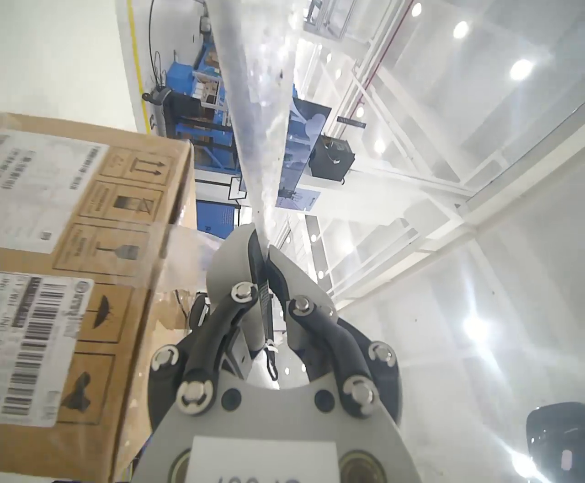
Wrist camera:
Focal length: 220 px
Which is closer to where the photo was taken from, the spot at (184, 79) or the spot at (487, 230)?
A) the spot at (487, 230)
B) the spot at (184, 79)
B) the spot at (184, 79)
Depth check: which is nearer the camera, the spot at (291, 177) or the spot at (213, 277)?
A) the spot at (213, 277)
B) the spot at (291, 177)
A) the spot at (213, 277)
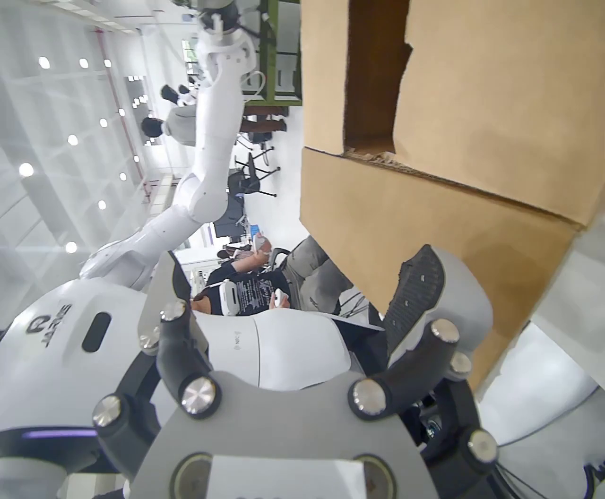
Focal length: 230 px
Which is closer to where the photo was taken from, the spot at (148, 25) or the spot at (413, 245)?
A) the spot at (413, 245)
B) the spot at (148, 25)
A) the spot at (413, 245)
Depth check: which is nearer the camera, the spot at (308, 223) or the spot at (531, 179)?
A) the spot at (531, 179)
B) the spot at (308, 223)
A) the spot at (531, 179)
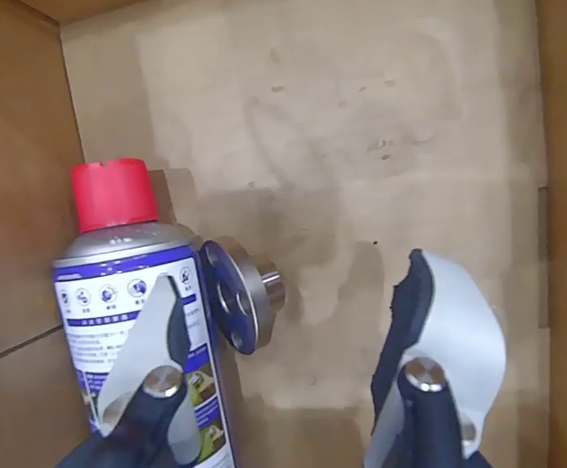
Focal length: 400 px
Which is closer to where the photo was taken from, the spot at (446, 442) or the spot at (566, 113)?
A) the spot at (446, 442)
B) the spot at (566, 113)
A) the spot at (446, 442)
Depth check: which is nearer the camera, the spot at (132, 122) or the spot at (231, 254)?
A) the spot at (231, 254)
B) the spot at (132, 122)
A) the spot at (231, 254)
